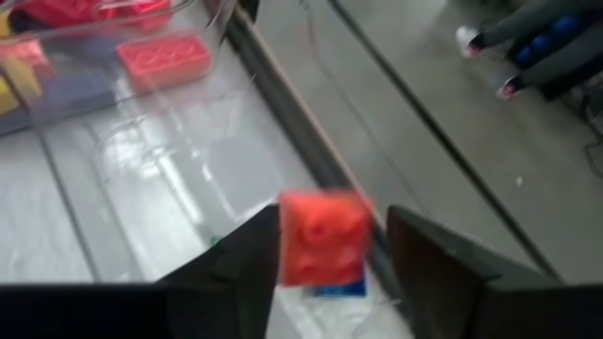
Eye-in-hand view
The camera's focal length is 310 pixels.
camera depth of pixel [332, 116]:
1.520 m
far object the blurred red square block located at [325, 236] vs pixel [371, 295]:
Pixel [371, 295]
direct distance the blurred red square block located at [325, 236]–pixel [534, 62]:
2.788 m
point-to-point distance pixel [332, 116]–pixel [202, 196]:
1.337 m
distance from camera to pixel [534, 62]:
2.179 m
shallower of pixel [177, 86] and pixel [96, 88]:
Pixel [96, 88]
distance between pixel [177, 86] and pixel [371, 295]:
0.241 m
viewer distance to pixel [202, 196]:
0.236 m
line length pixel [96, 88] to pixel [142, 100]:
0.033 m
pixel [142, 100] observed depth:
0.253 m
